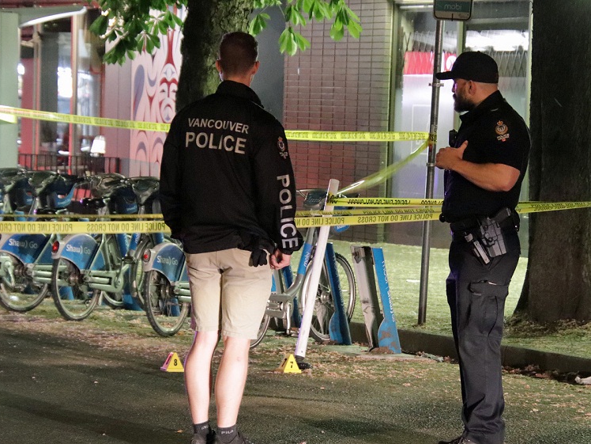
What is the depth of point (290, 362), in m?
14.062
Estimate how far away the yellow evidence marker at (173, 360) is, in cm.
1403.9
